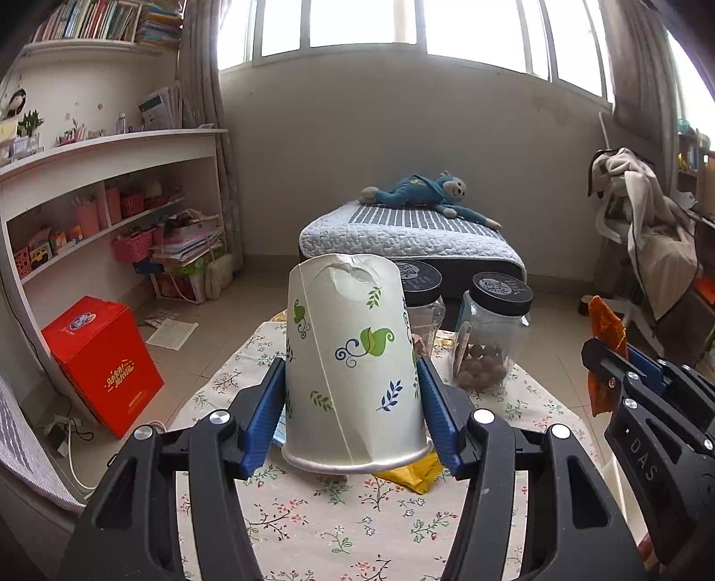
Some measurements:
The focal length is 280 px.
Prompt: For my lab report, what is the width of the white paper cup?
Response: roughly 0.047 metres

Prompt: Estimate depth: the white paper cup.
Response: roughly 0.082 metres

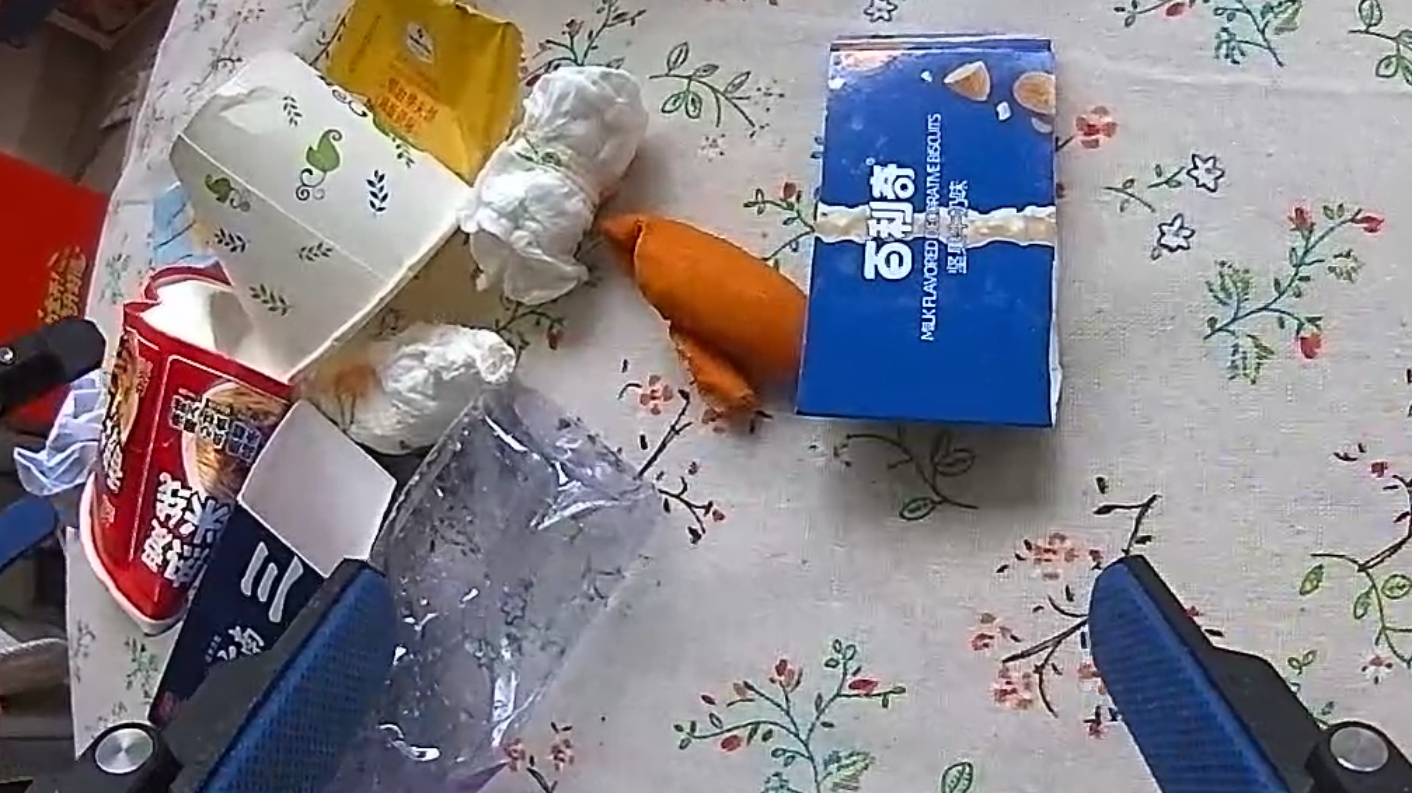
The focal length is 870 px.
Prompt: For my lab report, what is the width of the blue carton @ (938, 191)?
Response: roughly 0.053 metres

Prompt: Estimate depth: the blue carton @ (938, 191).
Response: roughly 0.187 metres

